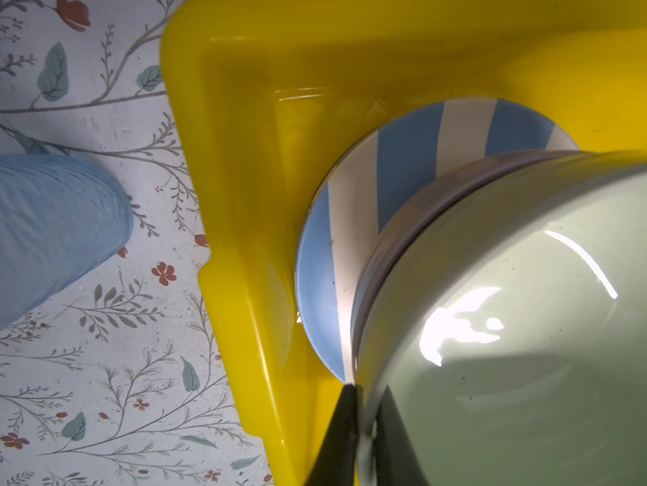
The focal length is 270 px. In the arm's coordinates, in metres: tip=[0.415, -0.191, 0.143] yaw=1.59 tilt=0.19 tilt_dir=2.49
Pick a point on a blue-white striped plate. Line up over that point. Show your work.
Blue-white striped plate: at (454, 132)
Where the gripper would land: (362, 401)
Gap right in the picture ≈ 0.061 m
Gap up in the picture ≈ 0.085 m
Picture right, in the arm's axes = (cos(yaw), sin(yaw)) = (cos(1.59), sin(1.59)) = (-0.019, 1.000)
Picture up, in the arm's axes = (-sin(yaw), cos(yaw)) = (-1.000, -0.019)
Move = gap right × picture right + gap up × picture up = 0.061 × (-0.019, 1.000) + 0.085 × (-1.000, -0.019) = (-0.086, 0.059) m
Target = tip + move = (0.415, -0.191) + (-0.086, 0.059) = (0.329, -0.132) m
Length of the move = √((-0.086)² + 0.059²) = 0.104 m
Lined up before moving (within 0.02 m)? 0.104 ≥ 0.02, so no
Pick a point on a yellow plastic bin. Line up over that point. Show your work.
Yellow plastic bin: at (602, 86)
Where the gripper would land: (362, 401)
Gap right in the picture ≈ 0.187 m
Gap up in the picture ≈ 0.115 m
Picture right, in the arm's axes = (cos(yaw), sin(yaw)) = (cos(1.59), sin(1.59)) = (-0.019, 1.000)
Picture up, in the arm's axes = (-sin(yaw), cos(yaw)) = (-1.000, -0.019)
Move = gap right × picture right + gap up × picture up = 0.187 × (-0.019, 1.000) + 0.115 × (-1.000, -0.019) = (-0.119, 0.185) m
Target = tip + move = (0.415, -0.191) + (-0.119, 0.185) = (0.296, -0.006) m
Length of the move = √((-0.119)² + 0.185²) = 0.220 m
Lined up before moving (within 0.02 m)? 0.220 ≥ 0.02, so no
